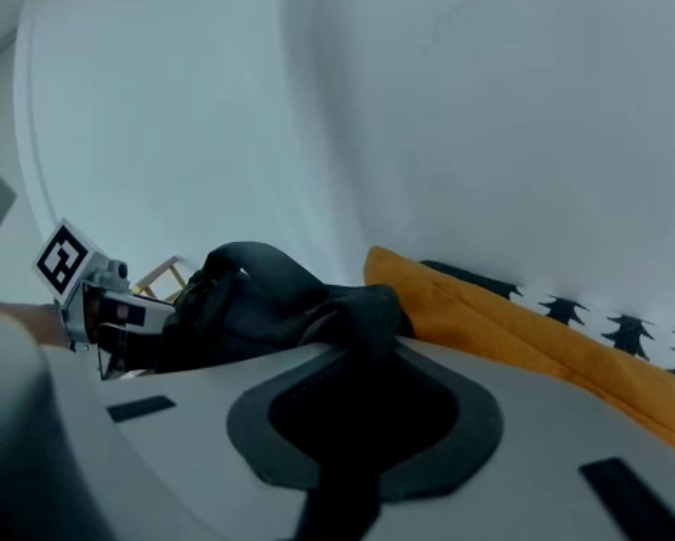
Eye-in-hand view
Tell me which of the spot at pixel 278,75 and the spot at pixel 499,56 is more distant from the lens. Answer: The spot at pixel 278,75.
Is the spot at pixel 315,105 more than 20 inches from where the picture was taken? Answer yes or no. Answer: No.
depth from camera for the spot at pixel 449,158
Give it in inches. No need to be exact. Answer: Around 7 inches.
